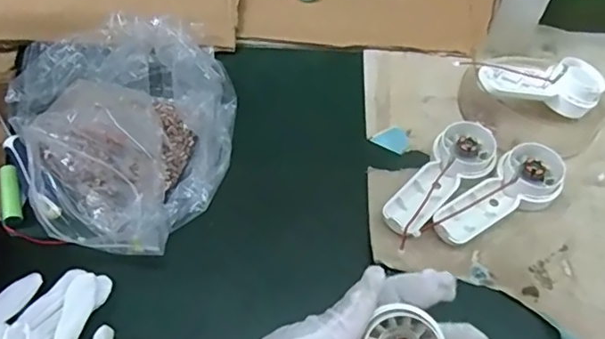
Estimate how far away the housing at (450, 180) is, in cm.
41.3
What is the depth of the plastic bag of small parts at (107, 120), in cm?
43.1
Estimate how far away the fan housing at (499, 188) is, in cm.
40.3
